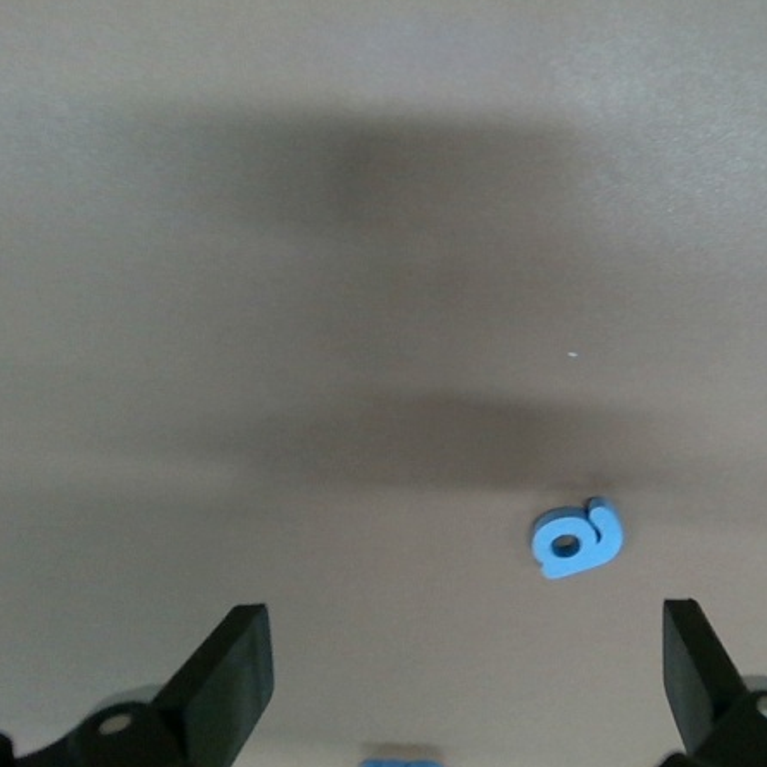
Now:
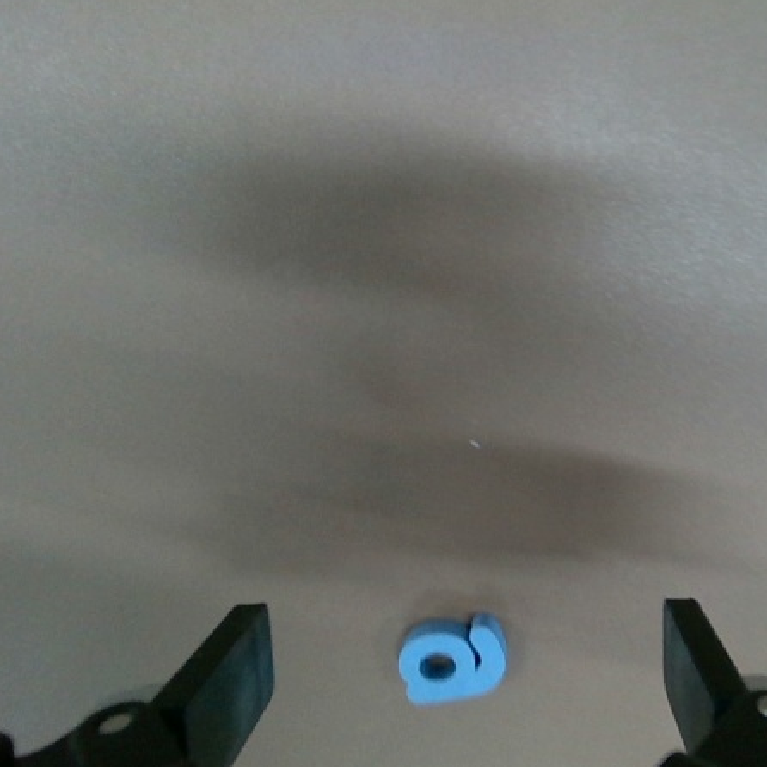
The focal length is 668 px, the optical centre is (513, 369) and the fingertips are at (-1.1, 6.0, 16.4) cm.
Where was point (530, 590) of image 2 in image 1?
[636, 472]
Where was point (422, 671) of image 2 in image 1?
[553, 551]
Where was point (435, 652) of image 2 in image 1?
[562, 534]
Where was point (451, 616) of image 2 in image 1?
[571, 503]
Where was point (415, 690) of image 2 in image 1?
[549, 568]
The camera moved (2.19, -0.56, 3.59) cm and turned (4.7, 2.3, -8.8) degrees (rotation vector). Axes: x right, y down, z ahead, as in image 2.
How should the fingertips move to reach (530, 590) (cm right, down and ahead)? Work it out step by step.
Same point in image 1: (636, 472)
Lens distortion: small
With the camera's turn undone = (636, 472) rotated by (-4.7, -2.3, 8.8) degrees = (589, 544)
Shift in x = 589 − 530 = 59 px
Pixels from centre = 589 − 513 = 76 px
Depth = (focal length × move right − pixels from centre × move ahead) ÷ shift = (668 × 2.19 − 76 × 3.59) ÷ 59 = (1462.92 − 272.84) ÷ 59 = 1190.08 ÷ 59 = 20.2 cm
Right of the camera = (x − centre x) × depth ÷ focal length = (530 − 513) × 20.2 ÷ 668 = 0.5 cm
Down from the camera = (y − centre y) × depth ÷ focal length = (590 − 369) × 20.2 ÷ 668 = 6.7 cm
From the fingertips = (right, down, depth) − fingertips = (0.5, 6.7, 20.2) − (-1.1, 6.0, 16.4) = (1.6, 0.7, 3.8) cm
Between the fingers? no
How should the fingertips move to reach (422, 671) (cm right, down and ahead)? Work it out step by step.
Same point in image 1: (553, 551)
Lens distortion: small
With the camera's turn undone = (553, 551) rotated by (-4.7, -2.3, 8.8) degrees = (494, 613)
Shift in x = 494 − 422 = 72 px
Pixels from centre = 494 − 513 = -19 px
Depth = (focal length × move right − pixels from centre × move ahead) ÷ shift = (668 × 2.19 − (-19) × 3.59) ÷ 72 = (1462.92 − (-68.21)) ÷ 72 = 1531.13 ÷ 72 = 21.3 cm
Right of the camera = (x − centre x) × depth ÷ focal length = (422 − 513) × 21.3 ÷ 668 = -2.9 cm
Down from the camera = (y − centre y) × depth ÷ focal length = (671 − 369) × 21.3 ÷ 668 = 9.6 cm
From the fingertips = (right, down, depth) − fingertips = (-2.9, 9.6, 21.3) − (-1.1, 6.0, 16.4) = (-1.8, 3.6, 4.9) cm
Between the fingers? no
